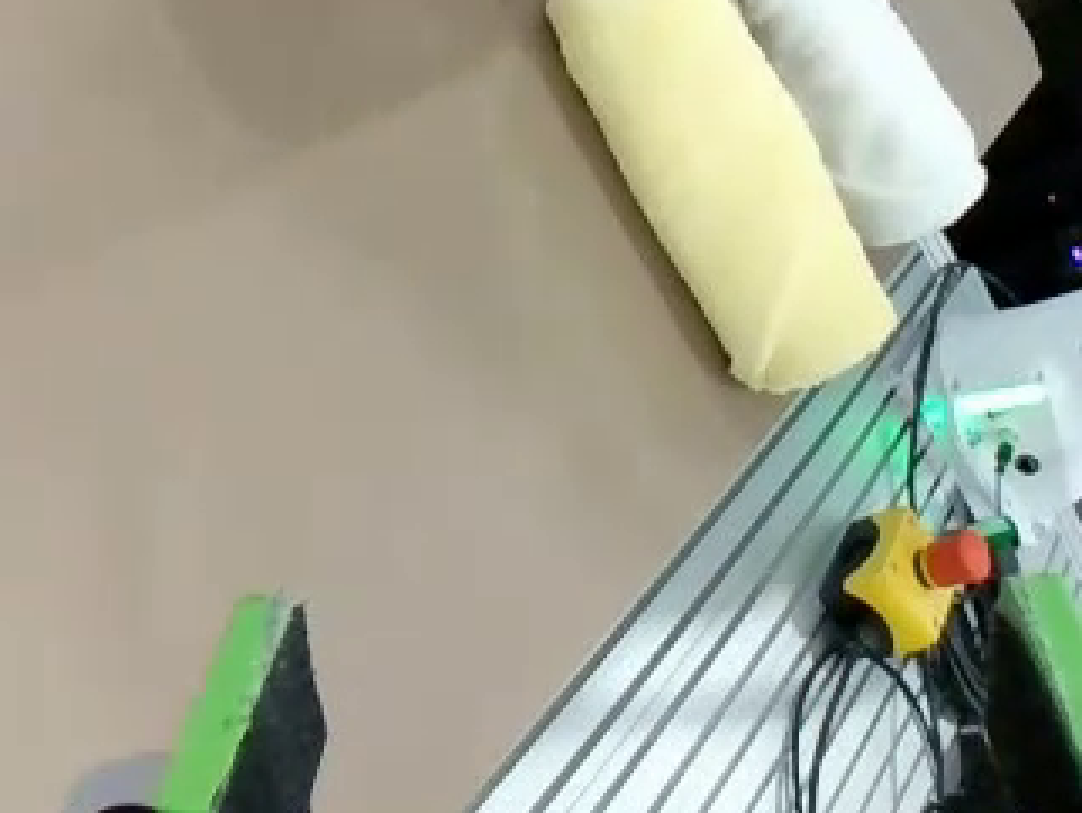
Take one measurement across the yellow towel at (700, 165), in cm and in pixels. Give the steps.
True size ≈ 7.9 cm
Endpoints: (637, 201), (796, 112)
Size in the image = sqrt((796 - 637)^2 + (201 - 112)^2) = 182 px
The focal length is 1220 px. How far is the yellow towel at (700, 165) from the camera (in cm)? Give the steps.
Depth = focal length * true size / size in the image = 1220 * 7.9 / 182 = 53.0 cm
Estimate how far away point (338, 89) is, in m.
0.439
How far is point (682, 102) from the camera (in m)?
0.515
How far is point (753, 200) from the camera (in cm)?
51.9
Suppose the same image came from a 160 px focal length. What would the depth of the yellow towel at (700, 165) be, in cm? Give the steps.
Depth = focal length * true size / size in the image = 160 * 7.9 / 182 = 6.9 cm
